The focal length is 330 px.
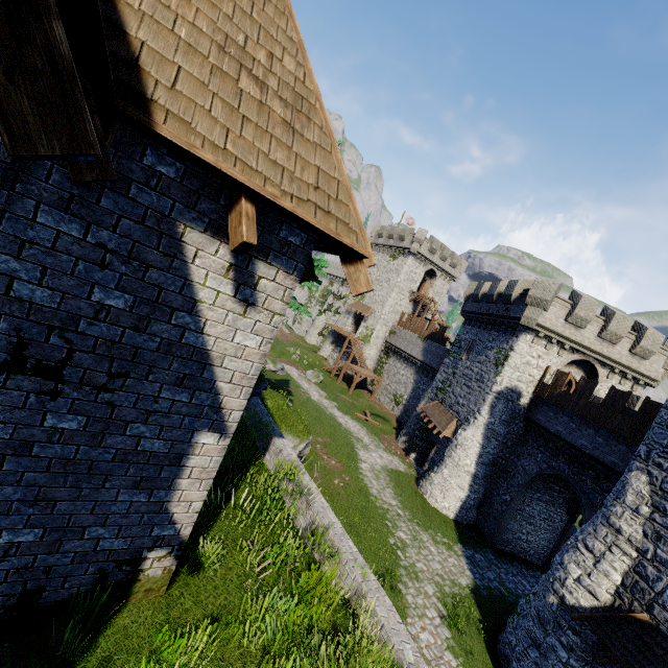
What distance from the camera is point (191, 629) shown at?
15.8ft

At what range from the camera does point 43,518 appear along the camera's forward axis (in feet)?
12.8

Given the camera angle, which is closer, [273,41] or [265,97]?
[265,97]

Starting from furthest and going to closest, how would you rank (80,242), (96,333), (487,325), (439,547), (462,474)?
(487,325) → (462,474) → (439,547) → (96,333) → (80,242)

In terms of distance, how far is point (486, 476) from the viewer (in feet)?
77.4

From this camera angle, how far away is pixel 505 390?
22969mm

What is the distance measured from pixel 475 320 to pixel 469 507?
14.9m

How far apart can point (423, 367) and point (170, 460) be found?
36092 mm

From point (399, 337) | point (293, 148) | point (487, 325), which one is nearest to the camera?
point (293, 148)

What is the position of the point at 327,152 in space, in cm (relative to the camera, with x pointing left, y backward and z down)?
(9, -434, -235)

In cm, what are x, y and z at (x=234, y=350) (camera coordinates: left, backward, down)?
(132, -441, 21)

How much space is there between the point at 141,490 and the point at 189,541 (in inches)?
103

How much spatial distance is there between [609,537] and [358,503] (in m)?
11.6

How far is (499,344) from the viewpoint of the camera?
2464cm

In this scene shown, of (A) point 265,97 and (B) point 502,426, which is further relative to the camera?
(B) point 502,426

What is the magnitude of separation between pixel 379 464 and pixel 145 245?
25670 millimetres

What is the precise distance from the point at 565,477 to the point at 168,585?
20.8 m

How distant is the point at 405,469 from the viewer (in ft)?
90.2

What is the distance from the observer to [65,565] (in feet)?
13.8

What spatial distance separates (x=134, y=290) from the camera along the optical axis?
3645 millimetres

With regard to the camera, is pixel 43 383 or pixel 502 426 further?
pixel 502 426

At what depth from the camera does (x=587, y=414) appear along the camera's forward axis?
18406mm

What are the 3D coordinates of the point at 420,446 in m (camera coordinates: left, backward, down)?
(-7.73, -30.00, 10.08)
